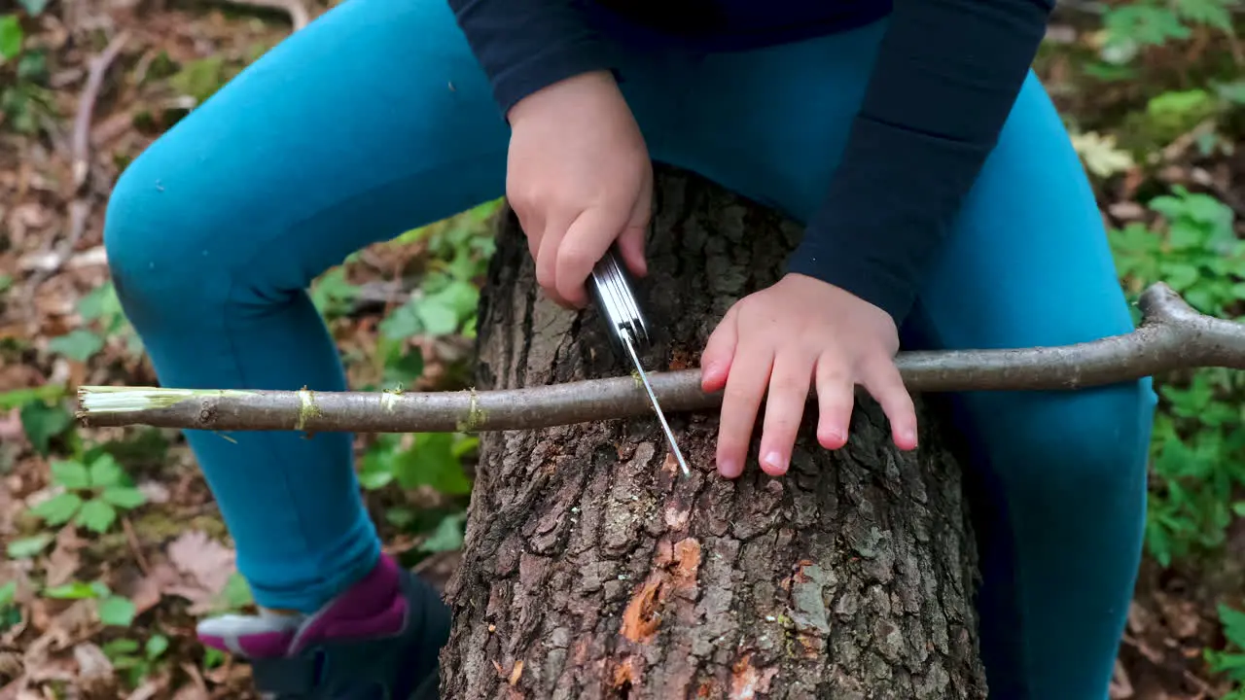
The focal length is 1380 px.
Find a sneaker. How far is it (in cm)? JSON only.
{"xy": [345, 643], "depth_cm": 78.3}
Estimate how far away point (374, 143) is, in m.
0.670
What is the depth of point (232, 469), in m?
0.732
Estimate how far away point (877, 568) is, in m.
0.562
